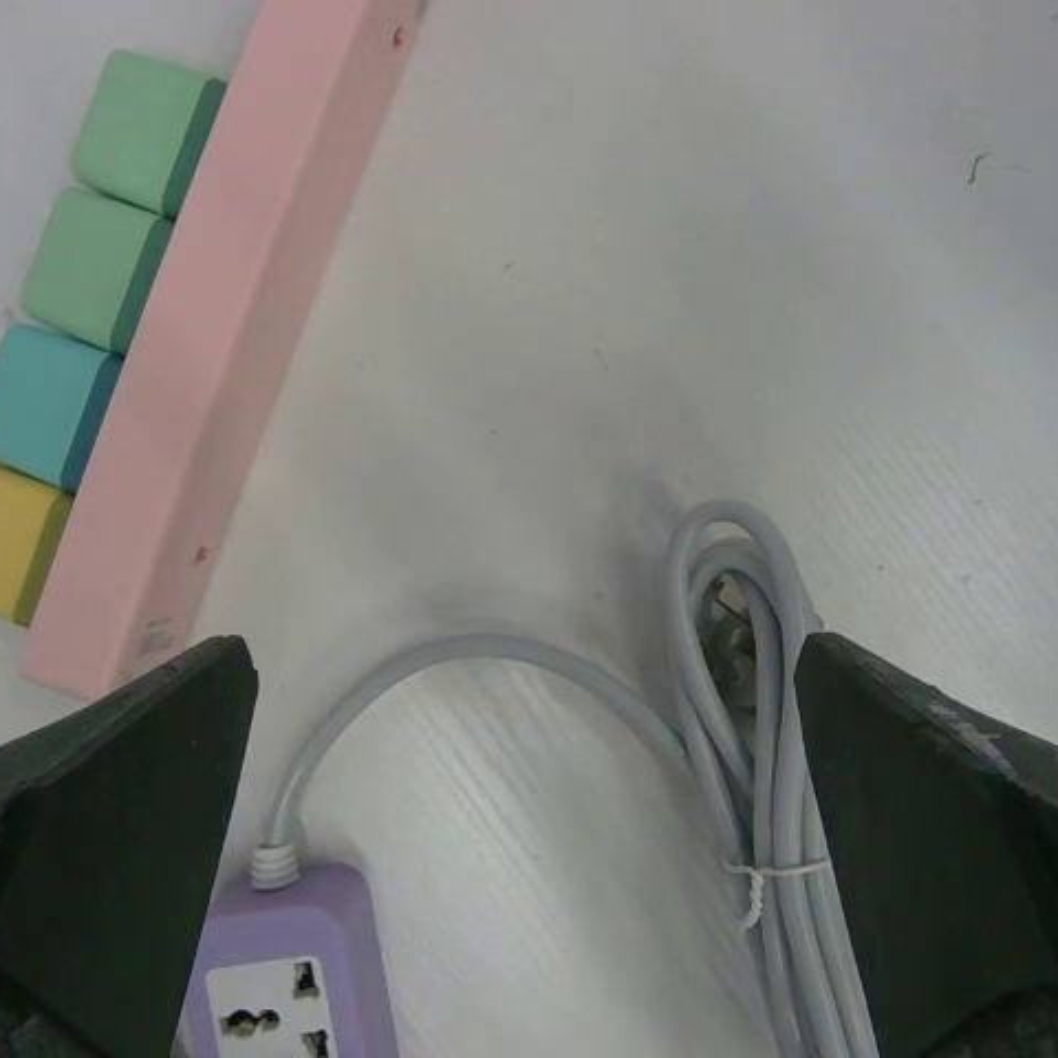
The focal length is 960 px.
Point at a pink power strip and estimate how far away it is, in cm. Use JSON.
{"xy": [289, 87], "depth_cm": 24.6}
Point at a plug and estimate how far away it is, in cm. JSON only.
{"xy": [289, 992], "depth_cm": 26.4}
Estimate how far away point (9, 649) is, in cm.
29.8
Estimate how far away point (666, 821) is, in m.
0.29
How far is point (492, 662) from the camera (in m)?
0.29
